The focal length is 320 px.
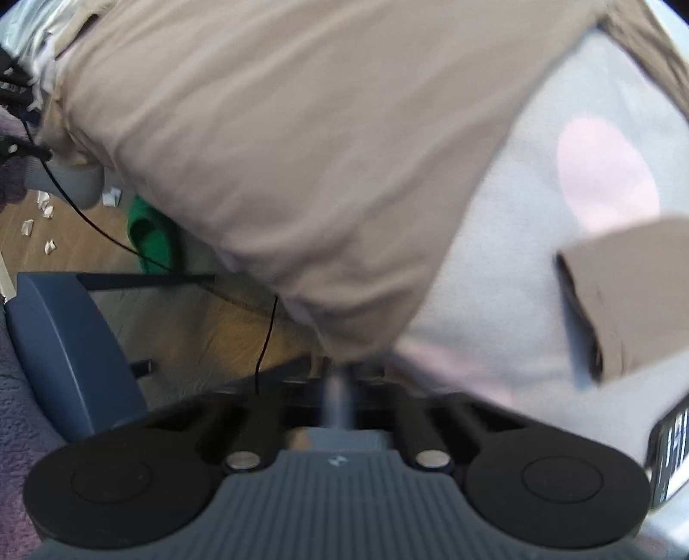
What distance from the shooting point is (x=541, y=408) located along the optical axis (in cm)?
11.8

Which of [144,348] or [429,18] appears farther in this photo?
[144,348]

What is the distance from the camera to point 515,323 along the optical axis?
0.379 ft

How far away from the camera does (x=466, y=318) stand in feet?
0.39

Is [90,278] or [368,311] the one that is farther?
[90,278]

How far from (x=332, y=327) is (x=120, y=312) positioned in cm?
85.3

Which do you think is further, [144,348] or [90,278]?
[144,348]

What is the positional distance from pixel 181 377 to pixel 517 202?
2.575 feet

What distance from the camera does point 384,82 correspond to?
0.391 feet

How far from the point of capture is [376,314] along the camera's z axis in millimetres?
124

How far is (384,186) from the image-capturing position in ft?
0.39

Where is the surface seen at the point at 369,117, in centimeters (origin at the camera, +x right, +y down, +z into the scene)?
(1.2, -7.1, 12.0)

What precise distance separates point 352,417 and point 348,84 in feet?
0.43

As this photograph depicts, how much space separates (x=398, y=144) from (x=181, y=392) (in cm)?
77.7

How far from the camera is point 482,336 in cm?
11.9

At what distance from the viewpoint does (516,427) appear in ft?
0.22

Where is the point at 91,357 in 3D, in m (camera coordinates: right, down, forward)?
(-0.197, 0.054, 0.196)
